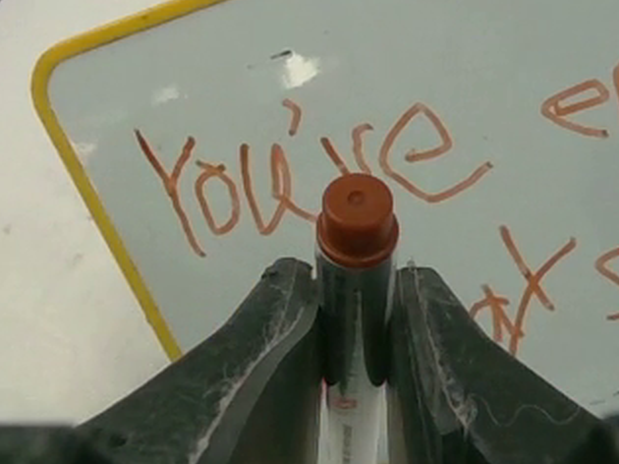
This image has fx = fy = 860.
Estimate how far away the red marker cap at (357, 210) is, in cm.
11.0
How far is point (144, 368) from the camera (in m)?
0.463
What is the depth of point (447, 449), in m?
0.069
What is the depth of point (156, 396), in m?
0.085
